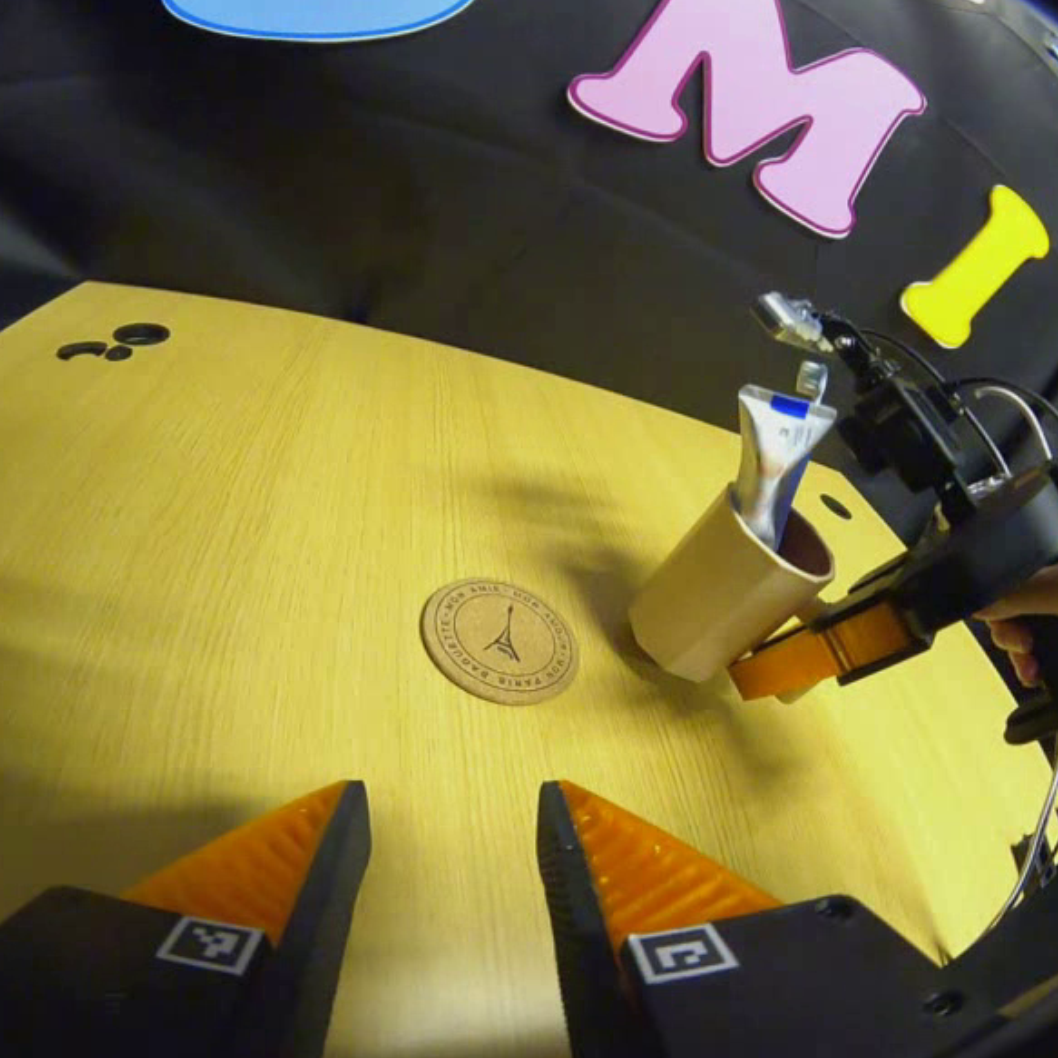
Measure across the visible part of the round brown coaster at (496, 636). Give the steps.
Physical size ≈ 9.0 cm
Edge pixels: (425, 605), (571, 678)
Apparent size = √((571 − 425)² + (678 − 605)²) = 163 px
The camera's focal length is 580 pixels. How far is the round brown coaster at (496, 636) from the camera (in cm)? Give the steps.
Depth = focal length × physical size / apparent size = 580 × 9.0 / 163 = 32.0 cm
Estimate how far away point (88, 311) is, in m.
0.437
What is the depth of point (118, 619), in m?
0.233
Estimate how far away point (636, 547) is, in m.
0.421
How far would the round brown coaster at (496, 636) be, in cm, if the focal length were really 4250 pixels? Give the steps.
Depth = focal length × physical size / apparent size = 4250 × 9.0 / 163 = 234.7 cm
